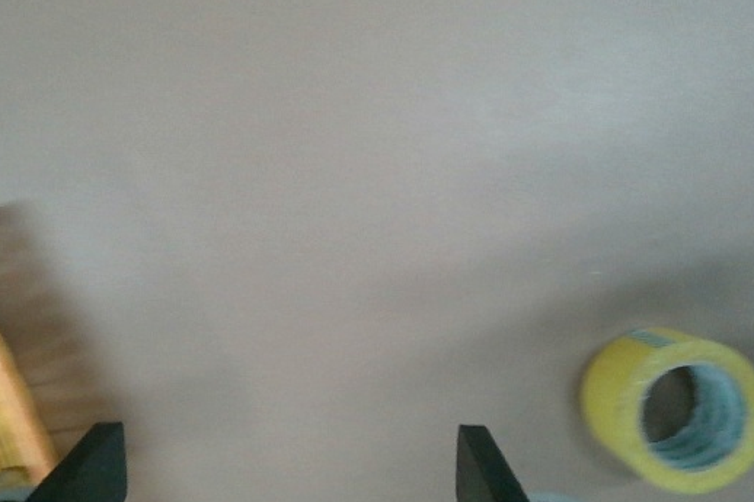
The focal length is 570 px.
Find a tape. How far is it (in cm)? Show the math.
Position in the image: (718, 445)
Edge pixels: (653, 482), (696, 338)
Span in the image = sqrt((696 - 653)^2 + (482 - 338)^2) = 150 px
Real span: about 10.5 cm
Distance from the camera = focal length * real span / span in the image = 570 * 10.5 / 150 = 39.9 cm
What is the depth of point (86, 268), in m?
0.42
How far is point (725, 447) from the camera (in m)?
0.40
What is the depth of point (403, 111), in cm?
42.4
